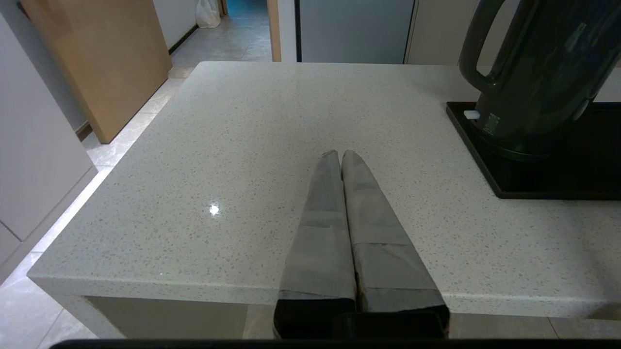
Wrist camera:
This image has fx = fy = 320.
What distance is the kettle at (538, 72) from the camera at?
About 1.3 feet
Depth to the surface at (136, 123), please.
About 7.6 feet
Report the depth value at the surface at (101, 198).
About 1.4 feet
